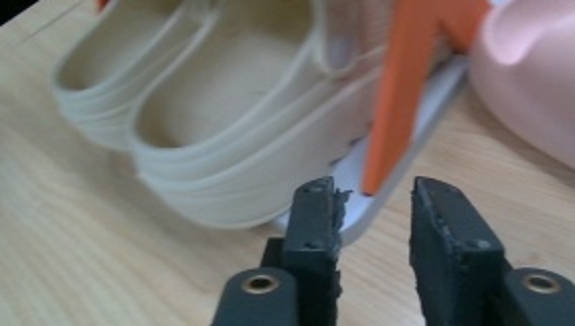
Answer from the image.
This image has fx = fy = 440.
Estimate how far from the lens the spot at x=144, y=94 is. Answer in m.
0.224 metres
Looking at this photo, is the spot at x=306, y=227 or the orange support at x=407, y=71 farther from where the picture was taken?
the orange support at x=407, y=71
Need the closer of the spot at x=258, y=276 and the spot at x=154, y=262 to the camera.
the spot at x=258, y=276
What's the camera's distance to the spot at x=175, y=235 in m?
0.248 metres
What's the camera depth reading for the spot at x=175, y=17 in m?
0.257 metres
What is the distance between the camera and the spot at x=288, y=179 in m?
0.203 metres
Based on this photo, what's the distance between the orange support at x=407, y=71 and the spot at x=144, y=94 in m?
0.125 metres
